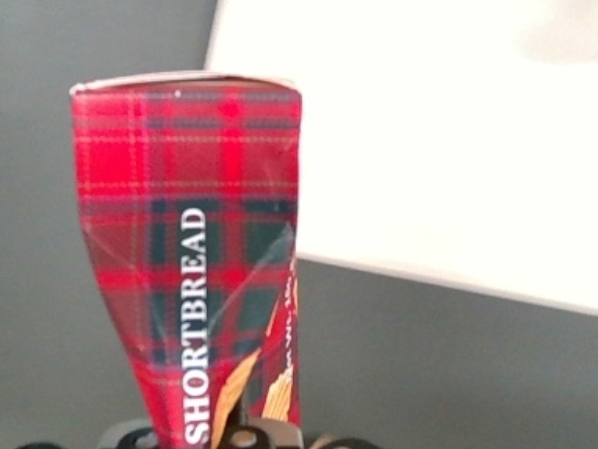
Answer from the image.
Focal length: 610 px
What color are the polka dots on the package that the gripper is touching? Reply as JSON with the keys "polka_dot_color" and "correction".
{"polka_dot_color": null, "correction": "The package has no polka dots; it has a tartan pattern."}
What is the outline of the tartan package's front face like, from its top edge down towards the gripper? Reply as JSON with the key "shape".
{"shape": "wide at the top and tapering narrower towards the bottom"}
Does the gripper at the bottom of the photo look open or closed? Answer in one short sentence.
It looks closed around the lower part of the package.
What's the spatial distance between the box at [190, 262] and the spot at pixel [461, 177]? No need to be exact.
about 40 centimeters
